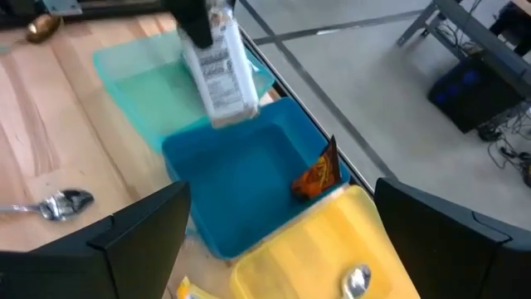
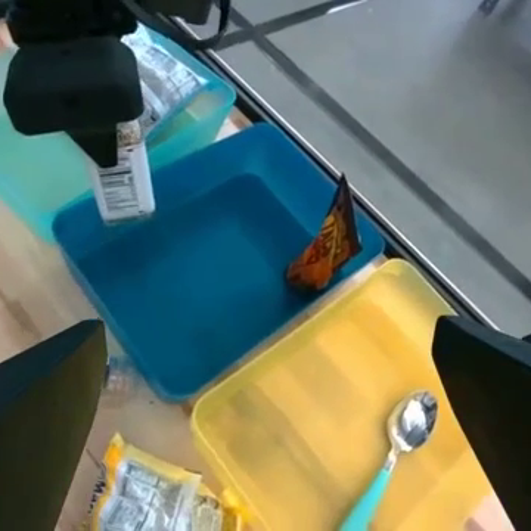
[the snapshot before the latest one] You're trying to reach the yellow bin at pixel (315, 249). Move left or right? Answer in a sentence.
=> To center on the yellow bin at pixel (315, 249), the arm must translate right.
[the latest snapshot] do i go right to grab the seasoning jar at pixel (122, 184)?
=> No.
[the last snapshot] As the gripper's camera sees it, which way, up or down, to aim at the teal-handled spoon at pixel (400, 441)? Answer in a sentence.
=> In image space, the end effector points at the teal-handled spoon at pixel (400, 441) after moving down.
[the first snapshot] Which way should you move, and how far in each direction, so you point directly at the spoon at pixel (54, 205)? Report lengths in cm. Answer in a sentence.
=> The horizontal and vertical correction to target the spoon at pixel (54, 205) is 27.2 cm left and 12.7 cm down.
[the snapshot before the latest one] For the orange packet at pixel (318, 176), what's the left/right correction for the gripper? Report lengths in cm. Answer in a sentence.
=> With respect to the gripper tips, the lateral displacement of the orange packet at pixel (318, 176) is 7.2 cm right.
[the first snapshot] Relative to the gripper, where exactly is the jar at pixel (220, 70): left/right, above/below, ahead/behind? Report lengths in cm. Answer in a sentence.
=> The three-part move needed to put the fingertips on the jar at pixel (220, 70) is 4.3 cm left, 3.9 cm up and 11.3 cm forward.
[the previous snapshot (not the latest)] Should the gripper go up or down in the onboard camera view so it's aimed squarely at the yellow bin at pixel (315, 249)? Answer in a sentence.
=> As shown by the wrist cam, the gripper reaches the yellow bin at pixel (315, 249) in aim by moving down.
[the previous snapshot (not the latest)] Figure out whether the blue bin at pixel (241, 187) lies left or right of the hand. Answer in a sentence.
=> To bring the tool in line with the blue bin at pixel (241, 187), nudge it left.
